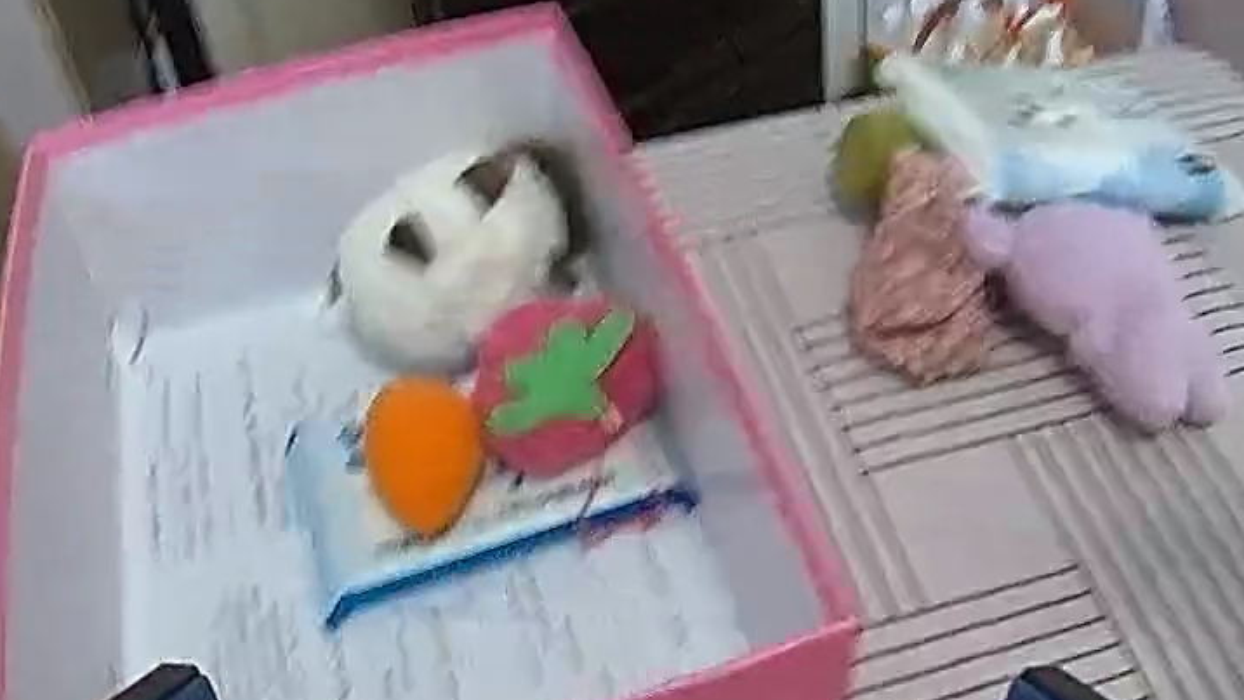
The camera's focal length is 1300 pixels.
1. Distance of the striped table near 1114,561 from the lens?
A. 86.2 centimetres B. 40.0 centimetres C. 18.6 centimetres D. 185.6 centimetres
B
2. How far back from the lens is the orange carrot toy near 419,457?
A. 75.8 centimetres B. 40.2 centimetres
B
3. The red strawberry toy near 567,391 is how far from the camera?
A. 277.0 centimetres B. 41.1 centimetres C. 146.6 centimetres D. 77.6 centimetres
B
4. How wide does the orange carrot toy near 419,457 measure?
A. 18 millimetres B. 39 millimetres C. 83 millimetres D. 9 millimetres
B
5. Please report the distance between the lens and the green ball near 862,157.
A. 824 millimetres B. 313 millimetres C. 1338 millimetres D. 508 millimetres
D
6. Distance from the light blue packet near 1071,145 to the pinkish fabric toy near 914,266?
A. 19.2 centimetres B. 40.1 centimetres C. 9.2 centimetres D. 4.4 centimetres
C
